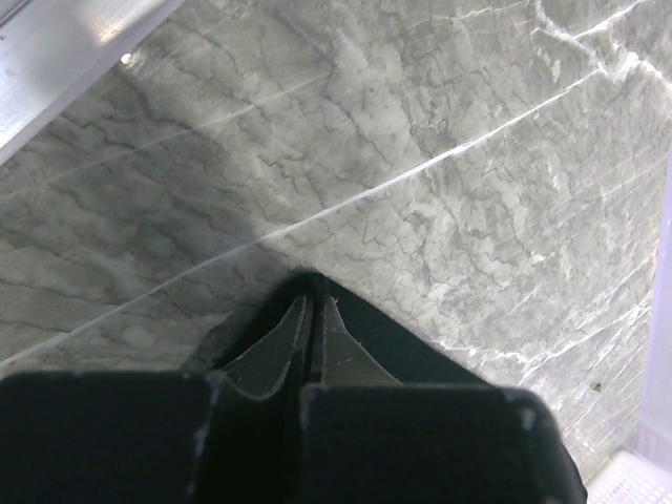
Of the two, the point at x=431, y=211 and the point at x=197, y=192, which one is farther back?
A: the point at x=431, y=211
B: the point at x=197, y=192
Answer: A
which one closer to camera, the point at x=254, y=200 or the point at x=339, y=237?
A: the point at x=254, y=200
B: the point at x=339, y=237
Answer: A
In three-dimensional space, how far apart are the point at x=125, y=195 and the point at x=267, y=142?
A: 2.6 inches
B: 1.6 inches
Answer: B
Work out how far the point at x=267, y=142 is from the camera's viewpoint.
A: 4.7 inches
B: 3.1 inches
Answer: A
